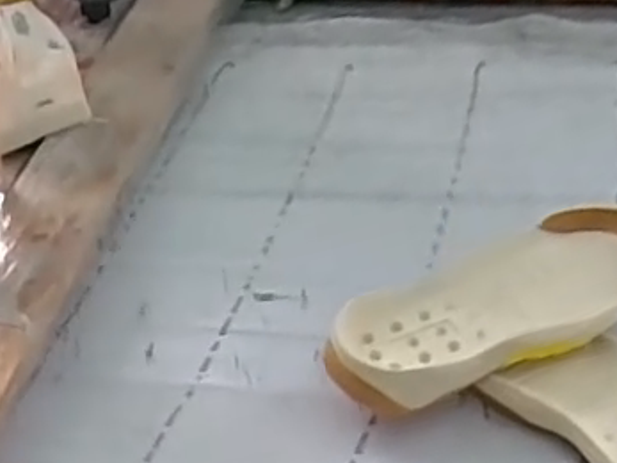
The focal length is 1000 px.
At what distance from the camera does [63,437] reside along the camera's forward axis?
643 millimetres

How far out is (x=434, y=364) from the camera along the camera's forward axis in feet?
2.105

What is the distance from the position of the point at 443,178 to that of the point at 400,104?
0.140 metres

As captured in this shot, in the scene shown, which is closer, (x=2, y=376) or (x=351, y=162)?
(x=2, y=376)

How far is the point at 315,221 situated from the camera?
2.750ft

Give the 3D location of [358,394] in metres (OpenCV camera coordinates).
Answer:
(0.031, 0.101, 0.626)

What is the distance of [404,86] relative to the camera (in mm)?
1021

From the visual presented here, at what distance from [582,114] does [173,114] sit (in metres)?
0.373

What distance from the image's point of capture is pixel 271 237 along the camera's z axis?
82.2cm

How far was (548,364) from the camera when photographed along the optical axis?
0.684 meters

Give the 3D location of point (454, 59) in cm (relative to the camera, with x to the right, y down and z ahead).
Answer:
(14.5, -17.3, 105.0)

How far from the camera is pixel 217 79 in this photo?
1044 mm

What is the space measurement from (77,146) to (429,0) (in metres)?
0.505

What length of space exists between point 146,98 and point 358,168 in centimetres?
19.8

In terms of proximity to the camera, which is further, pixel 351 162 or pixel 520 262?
pixel 351 162

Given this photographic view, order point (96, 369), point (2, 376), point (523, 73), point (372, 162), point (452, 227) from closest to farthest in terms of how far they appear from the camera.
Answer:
point (2, 376) → point (96, 369) → point (452, 227) → point (372, 162) → point (523, 73)

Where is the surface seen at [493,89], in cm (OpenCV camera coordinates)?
(17.4, -13.4, 99.4)

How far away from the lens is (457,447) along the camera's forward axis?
2.086 feet

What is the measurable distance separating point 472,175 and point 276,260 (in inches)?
7.60

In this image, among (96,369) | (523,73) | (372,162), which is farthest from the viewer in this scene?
(523,73)

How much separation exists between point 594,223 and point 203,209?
0.309 meters

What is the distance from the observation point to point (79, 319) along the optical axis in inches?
29.15

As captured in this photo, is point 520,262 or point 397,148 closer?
point 520,262
